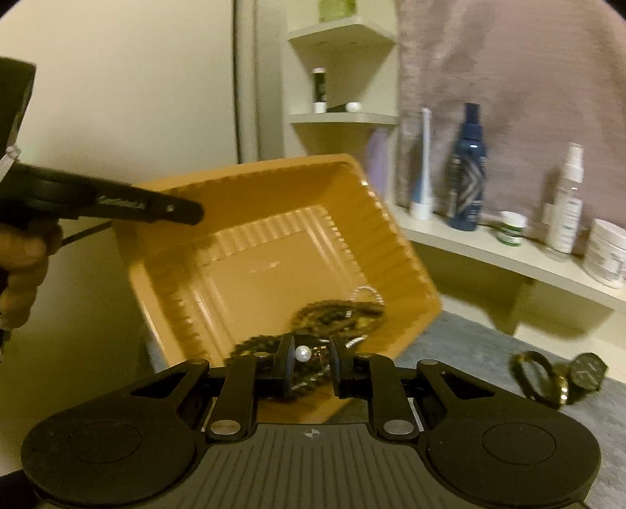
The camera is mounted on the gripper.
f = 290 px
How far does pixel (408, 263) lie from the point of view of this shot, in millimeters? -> 316 mm
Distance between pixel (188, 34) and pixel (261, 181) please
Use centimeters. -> 35 cm
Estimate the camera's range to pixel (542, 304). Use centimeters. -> 31 cm
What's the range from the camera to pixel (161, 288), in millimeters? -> 222 mm
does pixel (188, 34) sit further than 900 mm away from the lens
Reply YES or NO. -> NO
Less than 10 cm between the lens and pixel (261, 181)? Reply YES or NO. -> NO
